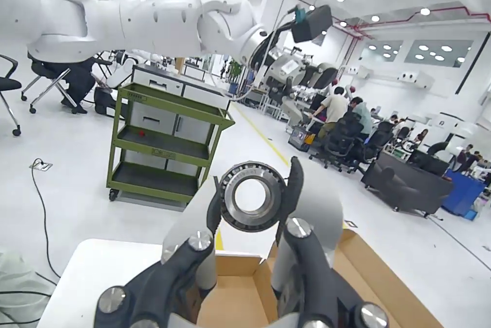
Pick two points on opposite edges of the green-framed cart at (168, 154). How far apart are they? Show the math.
Actual size ≈ 71.5 cm
Edge pixels: (161, 200), (178, 96)
Size in pixels = √((178 − 161)² + (200 − 96)²) = 105 px
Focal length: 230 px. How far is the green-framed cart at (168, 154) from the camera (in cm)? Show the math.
Distance from the camera = focal length × actual size ÷ size in pixels = 230 × 71.5 ÷ 105 = 156.6 cm
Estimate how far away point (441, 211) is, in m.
3.801
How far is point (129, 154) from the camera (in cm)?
177.5
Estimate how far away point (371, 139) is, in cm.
374.8
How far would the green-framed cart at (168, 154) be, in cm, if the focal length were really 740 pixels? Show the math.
Distance from the camera = focal length × actual size ÷ size in pixels = 740 × 71.5 ÷ 105 = 503.9 cm
